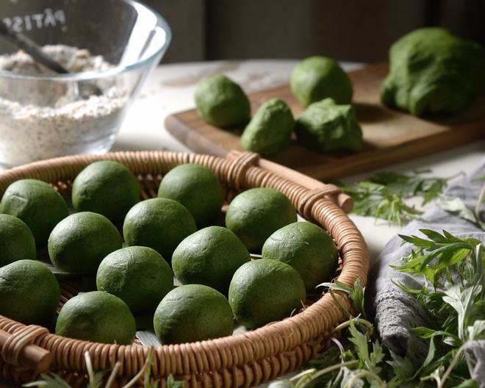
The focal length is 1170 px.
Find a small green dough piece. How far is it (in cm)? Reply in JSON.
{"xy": [97, 319], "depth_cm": 71.9}
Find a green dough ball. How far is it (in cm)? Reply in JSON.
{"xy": [192, 315], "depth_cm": 72.5}
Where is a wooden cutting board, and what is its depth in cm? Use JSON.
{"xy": [372, 120], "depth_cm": 113.5}
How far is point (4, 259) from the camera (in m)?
0.787
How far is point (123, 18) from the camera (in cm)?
112.2
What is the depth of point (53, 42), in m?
1.152
